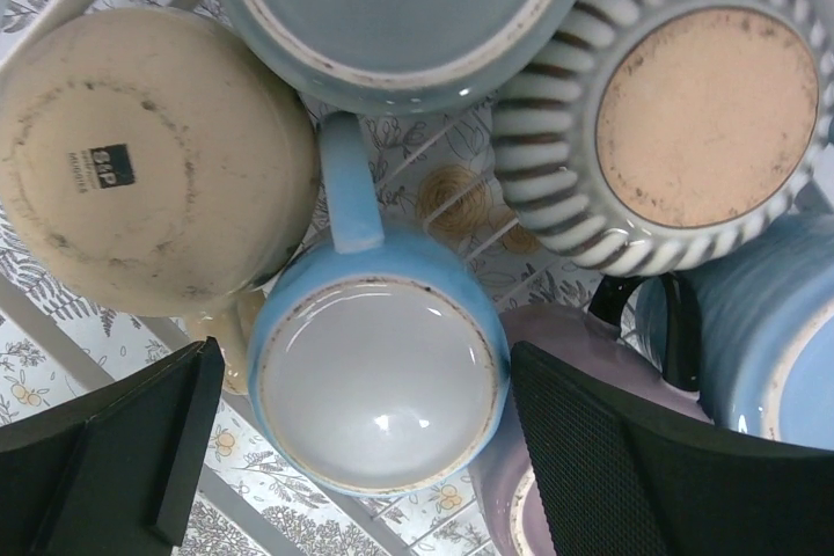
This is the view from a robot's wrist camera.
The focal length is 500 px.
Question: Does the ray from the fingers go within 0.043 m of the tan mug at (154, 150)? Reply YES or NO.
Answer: NO

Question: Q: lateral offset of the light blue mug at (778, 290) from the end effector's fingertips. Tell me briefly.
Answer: Best guess: 0.126 m right.

